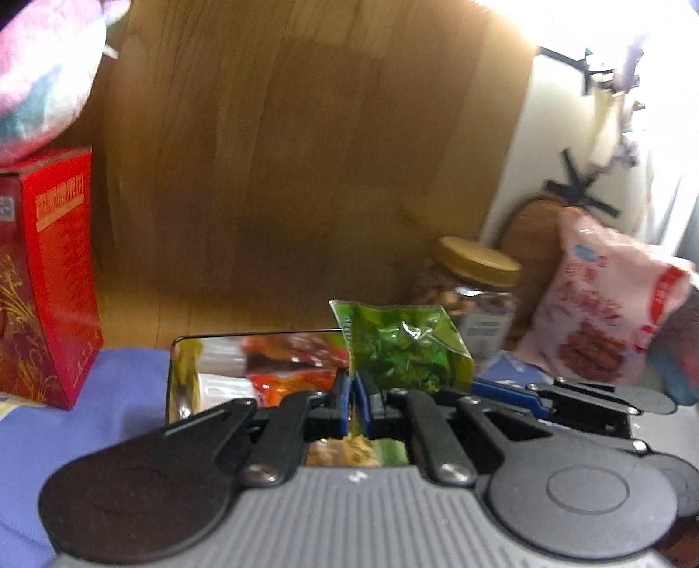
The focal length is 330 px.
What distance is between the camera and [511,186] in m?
0.338

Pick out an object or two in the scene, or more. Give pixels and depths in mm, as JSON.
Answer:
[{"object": "green snack packet", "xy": [404, 345], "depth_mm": 165}, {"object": "blue-covered desk", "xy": [114, 393], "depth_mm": 213}, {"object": "mirrored tray", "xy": [184, 376], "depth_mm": 183}]

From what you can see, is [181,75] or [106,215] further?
[106,215]

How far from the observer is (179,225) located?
26.6 centimetres

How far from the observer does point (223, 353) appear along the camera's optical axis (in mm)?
215

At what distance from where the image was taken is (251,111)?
227 mm

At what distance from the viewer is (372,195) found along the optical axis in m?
0.302

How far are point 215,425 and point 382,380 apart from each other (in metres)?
0.093

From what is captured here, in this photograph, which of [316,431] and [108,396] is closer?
[316,431]

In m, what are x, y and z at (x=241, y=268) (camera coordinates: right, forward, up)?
(-0.115, 0.309, 0.032)

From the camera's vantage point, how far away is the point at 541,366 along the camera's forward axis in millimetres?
407

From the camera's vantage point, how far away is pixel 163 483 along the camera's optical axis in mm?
49

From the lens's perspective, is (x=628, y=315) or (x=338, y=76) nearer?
(x=338, y=76)

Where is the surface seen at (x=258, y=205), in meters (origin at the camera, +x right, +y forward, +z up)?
(-0.089, 0.278, 0.087)

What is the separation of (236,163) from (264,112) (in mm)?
50

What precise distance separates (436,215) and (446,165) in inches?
2.18

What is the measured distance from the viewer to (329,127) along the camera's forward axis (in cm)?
25.3

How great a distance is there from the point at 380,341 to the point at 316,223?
17.5 centimetres
